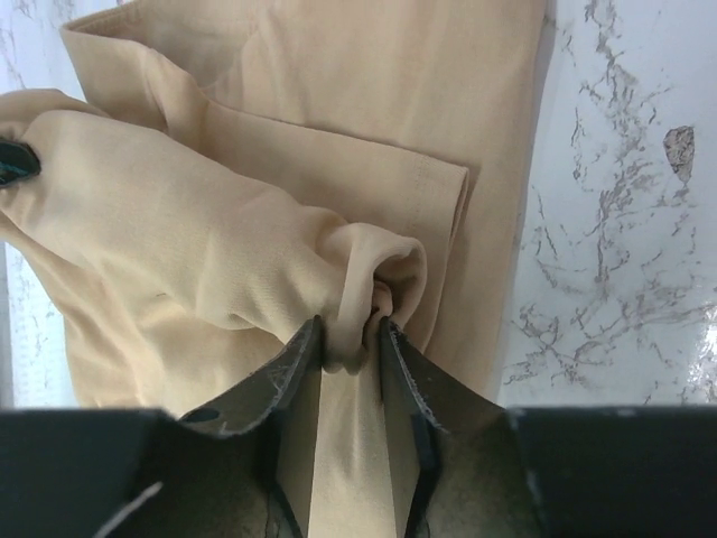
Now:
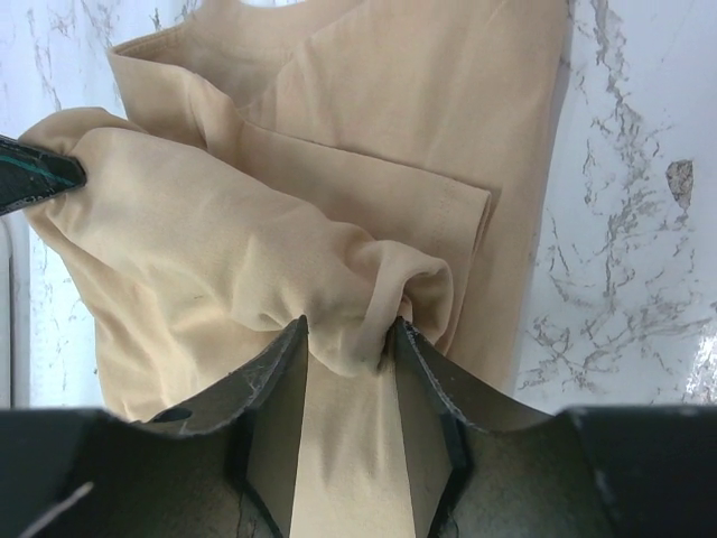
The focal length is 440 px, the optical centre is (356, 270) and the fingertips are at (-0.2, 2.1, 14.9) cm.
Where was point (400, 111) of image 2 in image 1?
[371, 83]
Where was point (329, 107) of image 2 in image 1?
[296, 81]
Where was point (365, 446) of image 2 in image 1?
[341, 444]
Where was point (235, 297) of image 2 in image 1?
[200, 296]
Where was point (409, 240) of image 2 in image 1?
[383, 223]
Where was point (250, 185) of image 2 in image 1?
[212, 170]
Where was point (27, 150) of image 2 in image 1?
out of view
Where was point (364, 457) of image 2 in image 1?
[339, 456]
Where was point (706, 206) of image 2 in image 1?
[707, 179]
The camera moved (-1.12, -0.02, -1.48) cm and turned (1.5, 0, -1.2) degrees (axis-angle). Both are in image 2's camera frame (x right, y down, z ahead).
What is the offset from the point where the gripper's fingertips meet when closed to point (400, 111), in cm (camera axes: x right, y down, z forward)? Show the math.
Match in image 1: (371, 83)
Lens distortion: small
Without the rotation = (371, 83) rotated by (-1.5, 0, 1.2) degrees = (375, 97)
Shift in x = 375 - 400 = -25 px
Pixels from centre = 375 - 356 = 19 px
Depth = (focal length * move right - pixels from centre * move ahead) / shift = (440 * (-1.12) - 19 * (-1.48)) / (-25) = (-492.8 - (-28.12)) / (-25) = -464.68 / (-25) = 18.6 cm
Right of the camera = (x - centre x) * depth / focal length = (400 - 356) * 18.6 / 440 = 1.9 cm
Down from the camera = (y - centre y) * depth / focal length = (111 - 270) * 18.6 / 440 = -6.7 cm
Offset = (right, down, depth) - fingertips = (1.9, -6.7, 18.6) - (-0.2, 2.1, 14.9) = (2.1, -8.8, 3.7) cm
Is that point where the fingertips would close? no
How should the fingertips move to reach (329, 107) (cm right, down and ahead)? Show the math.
Match in image 1: (296, 81)
Lens distortion: small
Without the rotation = (296, 81) rotated by (-1.5, 0, 1.2) degrees = (300, 93)
Shift in x = 300 - 329 = -29 px
Pixels from centre = 300 - 356 = -56 px
Depth = (focal length * move right - pixels from centre * move ahead) / shift = (440 * (-1.12) - (-56) * (-1.48)) / (-29) = (-492.8 - 82.88) / (-29) = -575.68 / (-29) = 19.9 cm
Right of the camera = (x - centre x) * depth / focal length = (329 - 356) * 19.9 / 440 = -1.2 cm
Down from the camera = (y - centre y) * depth / focal length = (107 - 270) * 19.9 / 440 = -7.4 cm
Offset = (right, down, depth) - fingertips = (-1.2, -7.4, 19.9) - (-0.2, 2.1, 14.9) = (-1.0, -9.5, 5.0) cm
Is that point where the fingertips would close? no
